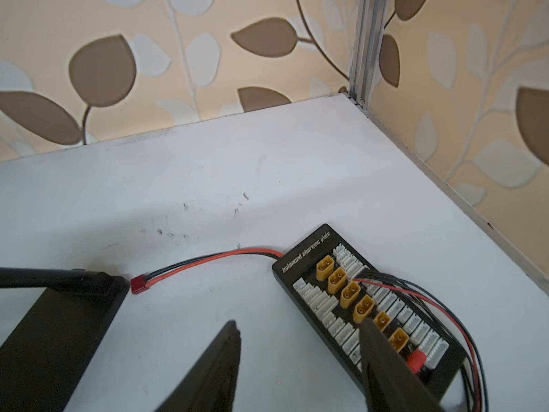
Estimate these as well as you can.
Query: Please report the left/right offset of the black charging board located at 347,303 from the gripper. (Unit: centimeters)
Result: Right: 3.7 cm
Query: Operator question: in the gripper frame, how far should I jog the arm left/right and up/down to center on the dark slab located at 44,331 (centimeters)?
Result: Left: 20.7 cm / down: 8.5 cm
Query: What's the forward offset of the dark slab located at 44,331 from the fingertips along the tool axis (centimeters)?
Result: 6.0 cm
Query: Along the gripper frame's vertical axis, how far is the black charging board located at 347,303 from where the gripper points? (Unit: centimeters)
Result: Down: 5.5 cm
